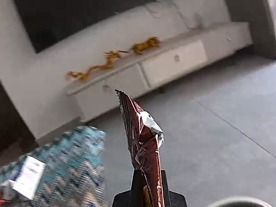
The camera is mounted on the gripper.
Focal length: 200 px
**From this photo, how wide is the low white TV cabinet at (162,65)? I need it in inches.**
The low white TV cabinet at (162,65): about 12.4 inches.

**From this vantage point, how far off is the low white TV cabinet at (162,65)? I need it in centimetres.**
About 161.2 centimetres from the camera.

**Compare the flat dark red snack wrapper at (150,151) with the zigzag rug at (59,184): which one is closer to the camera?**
That's the flat dark red snack wrapper.

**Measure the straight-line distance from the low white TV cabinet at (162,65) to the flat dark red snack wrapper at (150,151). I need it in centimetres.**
approx 159.4 centimetres

